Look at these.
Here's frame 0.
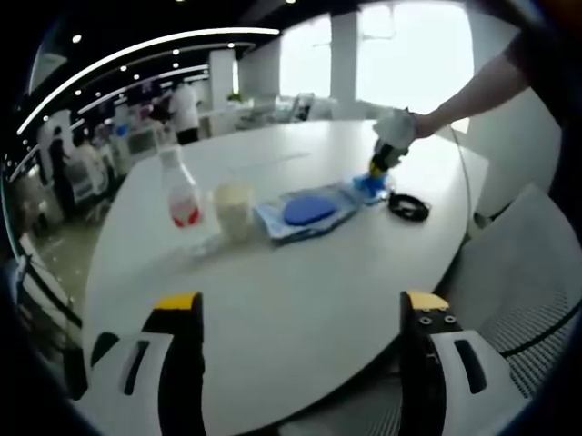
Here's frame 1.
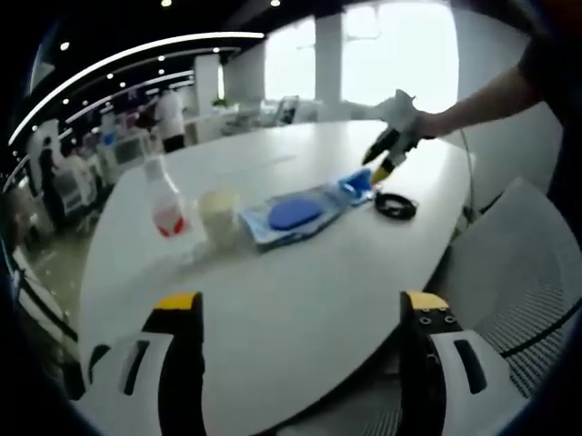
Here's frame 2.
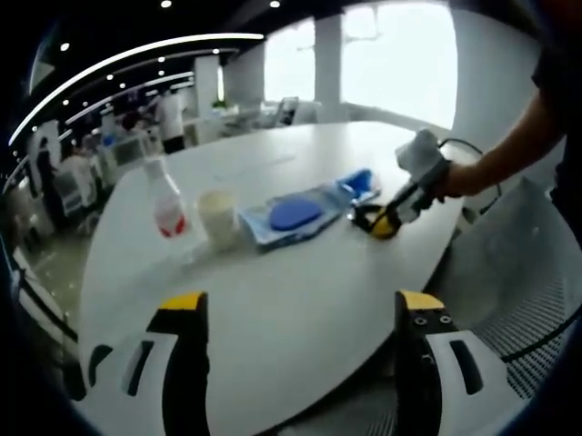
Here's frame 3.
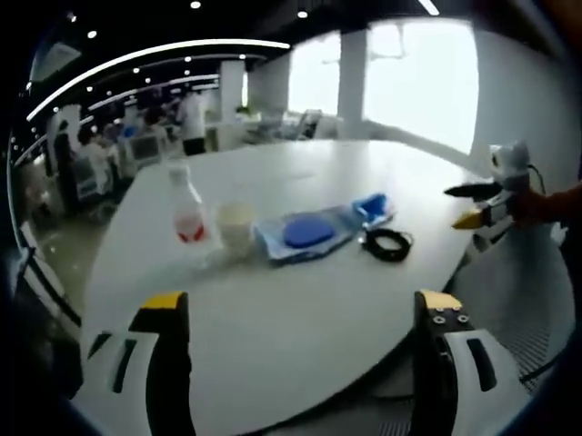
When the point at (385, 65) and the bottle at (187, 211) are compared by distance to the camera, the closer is the bottle at (187, 211).
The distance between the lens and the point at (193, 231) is 0.26 metres.
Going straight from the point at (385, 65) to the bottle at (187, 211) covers 3.12 metres.
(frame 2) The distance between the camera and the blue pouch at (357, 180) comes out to 0.48 metres.
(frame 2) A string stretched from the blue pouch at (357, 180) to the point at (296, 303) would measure 0.36 metres.
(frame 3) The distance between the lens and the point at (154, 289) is 0.24 metres.
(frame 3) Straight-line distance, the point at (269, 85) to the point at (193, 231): 5.56 metres.
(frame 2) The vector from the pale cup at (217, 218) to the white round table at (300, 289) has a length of 0.16 metres.
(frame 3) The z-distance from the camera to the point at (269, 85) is 4.44 metres.
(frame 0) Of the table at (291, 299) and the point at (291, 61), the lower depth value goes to the table at (291, 299).
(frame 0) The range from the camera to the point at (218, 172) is 0.56 metres.
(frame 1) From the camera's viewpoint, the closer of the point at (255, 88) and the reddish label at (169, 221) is the reddish label at (169, 221).
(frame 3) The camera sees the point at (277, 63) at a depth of 3.92 metres.
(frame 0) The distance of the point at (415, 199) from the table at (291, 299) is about 0.39 metres.
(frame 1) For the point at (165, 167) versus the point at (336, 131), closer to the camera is the point at (165, 167).
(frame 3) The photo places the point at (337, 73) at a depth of 2.74 metres.
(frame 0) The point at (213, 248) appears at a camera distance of 0.30 metres.
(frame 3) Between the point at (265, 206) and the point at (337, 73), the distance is 3.45 metres.
